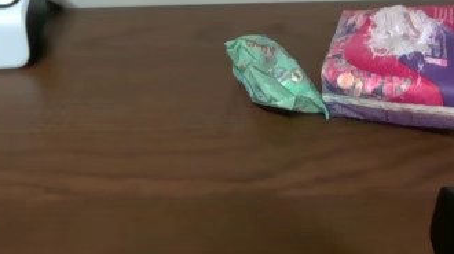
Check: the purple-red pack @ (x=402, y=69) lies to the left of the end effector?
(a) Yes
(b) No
(b) No
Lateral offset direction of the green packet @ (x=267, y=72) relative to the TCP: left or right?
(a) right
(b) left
(a) right
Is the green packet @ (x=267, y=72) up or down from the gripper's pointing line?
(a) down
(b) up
(a) down
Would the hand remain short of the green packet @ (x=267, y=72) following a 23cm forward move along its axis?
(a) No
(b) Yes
(b) Yes
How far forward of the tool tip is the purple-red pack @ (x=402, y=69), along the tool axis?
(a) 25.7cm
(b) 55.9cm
(a) 25.7cm
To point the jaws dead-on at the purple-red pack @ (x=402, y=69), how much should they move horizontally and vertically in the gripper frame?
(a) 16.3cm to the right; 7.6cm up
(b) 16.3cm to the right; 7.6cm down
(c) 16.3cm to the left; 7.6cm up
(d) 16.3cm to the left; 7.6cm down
(b) 16.3cm to the right; 7.6cm down
